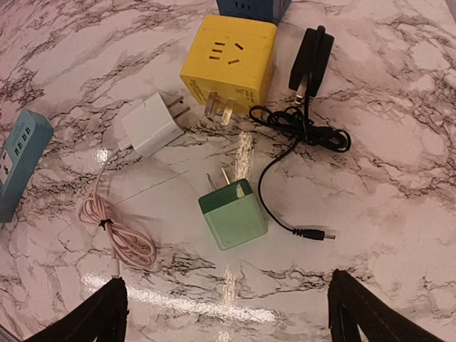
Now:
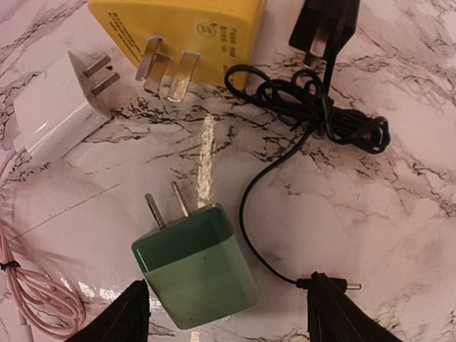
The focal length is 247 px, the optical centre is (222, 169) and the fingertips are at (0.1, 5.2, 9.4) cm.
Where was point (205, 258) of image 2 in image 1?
[238, 204]
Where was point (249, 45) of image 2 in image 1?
[259, 97]
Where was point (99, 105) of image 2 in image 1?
[178, 124]
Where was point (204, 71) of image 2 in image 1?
[239, 107]
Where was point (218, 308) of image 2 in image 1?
[244, 235]
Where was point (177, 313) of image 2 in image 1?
[220, 237]
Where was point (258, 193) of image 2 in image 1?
[269, 175]
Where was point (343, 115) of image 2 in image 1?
[317, 130]
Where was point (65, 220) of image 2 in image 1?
[150, 193]
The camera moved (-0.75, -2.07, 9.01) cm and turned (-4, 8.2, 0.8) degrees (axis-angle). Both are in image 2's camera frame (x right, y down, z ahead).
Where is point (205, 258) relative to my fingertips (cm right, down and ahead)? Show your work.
In image 1: (238, 204)
Lens distortion: small
Without the rotation = (238, 204) rotated by (4, -8.2, -0.8) degrees = (203, 187)
Shift in y = 187 - 258 = -71 px
Pixels from centre = 187 - 169 = 18 px
Depth = (focal length · move down - pixels from centre · move ahead) / shift = (247 · (-2.07) - 18 · 9.01) / (-71) = (-511.29 - 162.18) / (-71) = -673.47 / (-71) = 9.5 cm
Right of the camera ≈ -0.7 cm
Down from the camera ≈ 3.6 cm
From the fingertips = (right, down, depth) - fingertips = (-0.7, 3.6, 9.5) - (0.1, 5.2, 9.4) = (-0.8, -1.6, 0.1) cm
Would closing now pinch that exact spot? maybe
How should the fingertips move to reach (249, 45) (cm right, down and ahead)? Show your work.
In image 1: (259, 97)
Lens distortion: too large to triangulate
Depth by eye ≈ 7.4 cm
Right of the camera ≈ 0.9 cm
Down from the camera ≈ -4.1 cm
From the fingertips = (right, down, depth) - fingertips = (0.9, -4.1, 7.4) - (0.1, 5.2, 9.4) = (0.8, -9.3, -2.0) cm
Would closing now pinch that exact spot? no
